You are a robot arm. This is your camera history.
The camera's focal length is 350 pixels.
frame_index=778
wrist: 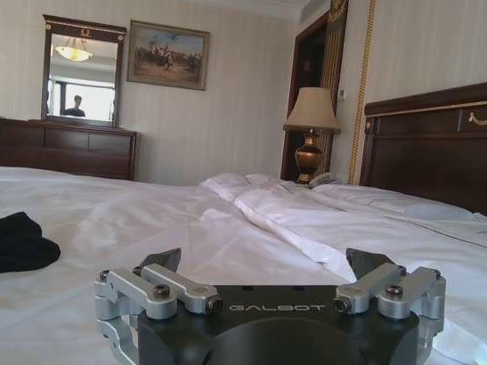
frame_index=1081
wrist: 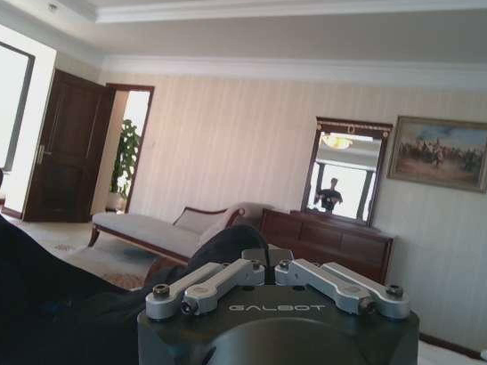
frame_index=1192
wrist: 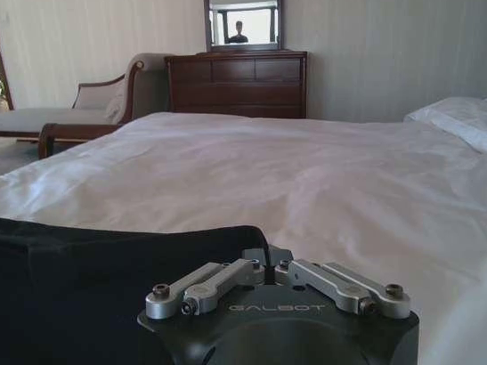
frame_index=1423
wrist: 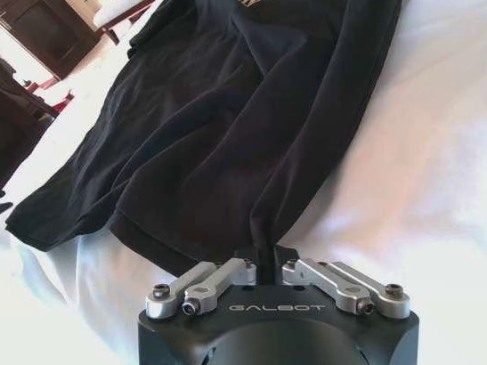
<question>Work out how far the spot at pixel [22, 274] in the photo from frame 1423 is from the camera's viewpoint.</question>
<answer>40 cm</answer>
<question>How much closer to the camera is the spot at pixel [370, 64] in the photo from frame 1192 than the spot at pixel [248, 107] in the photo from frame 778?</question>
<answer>85 cm</answer>
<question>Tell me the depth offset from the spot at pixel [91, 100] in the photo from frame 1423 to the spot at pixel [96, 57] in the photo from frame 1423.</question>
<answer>355 cm</answer>
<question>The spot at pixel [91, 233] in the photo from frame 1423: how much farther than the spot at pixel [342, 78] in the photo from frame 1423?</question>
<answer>8 cm</answer>
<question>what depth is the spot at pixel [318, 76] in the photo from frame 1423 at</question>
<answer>31 cm</answer>
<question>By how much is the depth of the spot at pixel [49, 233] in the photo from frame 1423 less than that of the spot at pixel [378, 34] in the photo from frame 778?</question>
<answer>183 cm</answer>
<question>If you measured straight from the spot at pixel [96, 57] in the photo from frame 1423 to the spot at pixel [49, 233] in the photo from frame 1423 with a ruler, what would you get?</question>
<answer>442 cm</answer>
